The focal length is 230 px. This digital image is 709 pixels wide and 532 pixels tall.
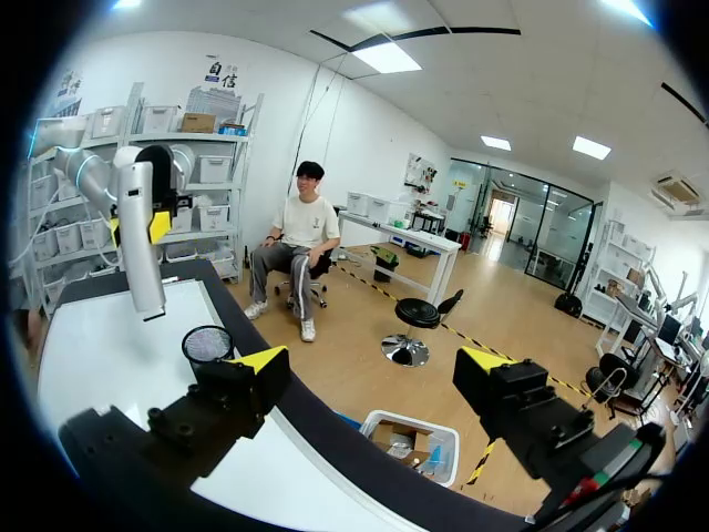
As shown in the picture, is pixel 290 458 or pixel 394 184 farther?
pixel 394 184

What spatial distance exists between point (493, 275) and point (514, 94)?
3.352 m

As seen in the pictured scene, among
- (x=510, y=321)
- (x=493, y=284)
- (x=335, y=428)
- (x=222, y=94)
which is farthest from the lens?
(x=493, y=284)

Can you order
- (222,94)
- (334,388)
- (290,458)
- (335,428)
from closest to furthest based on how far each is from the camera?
(290,458)
(335,428)
(334,388)
(222,94)

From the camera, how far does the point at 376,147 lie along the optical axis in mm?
3575

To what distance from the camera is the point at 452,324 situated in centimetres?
220.0

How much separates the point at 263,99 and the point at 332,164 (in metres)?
1.689

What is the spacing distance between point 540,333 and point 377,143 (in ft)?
12.261

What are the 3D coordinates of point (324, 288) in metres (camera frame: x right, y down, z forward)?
(-0.457, 0.228, 2.381)

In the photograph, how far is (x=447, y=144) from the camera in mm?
5377

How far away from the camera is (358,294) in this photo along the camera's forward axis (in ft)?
8.146

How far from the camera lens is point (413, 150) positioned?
172.21 inches

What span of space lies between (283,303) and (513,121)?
13.586ft

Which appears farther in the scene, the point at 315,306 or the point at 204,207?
the point at 315,306

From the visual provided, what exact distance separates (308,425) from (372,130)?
3.966 meters

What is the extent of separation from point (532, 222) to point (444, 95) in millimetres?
4063

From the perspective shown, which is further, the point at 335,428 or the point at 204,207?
the point at 204,207

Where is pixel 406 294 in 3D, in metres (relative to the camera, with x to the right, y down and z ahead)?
(0.439, 0.320, 2.683)

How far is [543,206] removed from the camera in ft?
15.153

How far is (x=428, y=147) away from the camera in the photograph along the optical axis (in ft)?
15.595

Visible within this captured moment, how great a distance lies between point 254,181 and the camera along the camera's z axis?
2299 mm

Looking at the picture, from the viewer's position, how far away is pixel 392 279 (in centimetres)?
303.5

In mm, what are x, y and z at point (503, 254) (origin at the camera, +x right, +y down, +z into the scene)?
(3589, -327, 5465)
